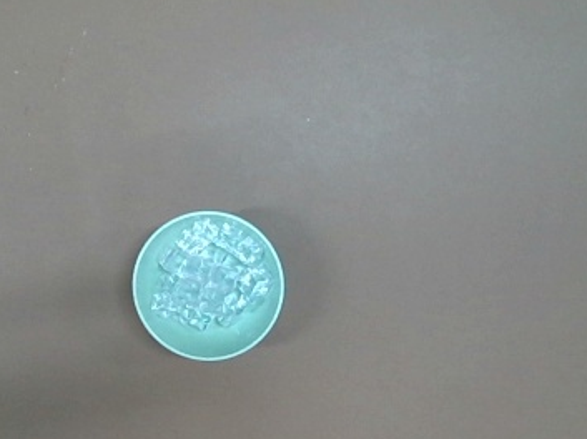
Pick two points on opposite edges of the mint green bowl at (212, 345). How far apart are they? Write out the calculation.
Actual size ≈ 13.4 cm
Edges: (133, 286), (283, 286)
Size in pixels = 283 − 133 = 150 px
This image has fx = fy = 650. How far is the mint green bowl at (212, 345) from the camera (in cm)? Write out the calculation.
Distance from the camera = focal length × actual size ÷ size in pixels = 650 × 13.4 ÷ 150 = 58.1 cm
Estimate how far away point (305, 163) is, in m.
0.601
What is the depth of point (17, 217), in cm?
61.0
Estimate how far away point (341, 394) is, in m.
0.636
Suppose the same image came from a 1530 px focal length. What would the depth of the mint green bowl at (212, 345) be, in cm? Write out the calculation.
Distance from the camera = focal length × actual size ÷ size in pixels = 1530 × 13.4 ÷ 150 = 136.7 cm
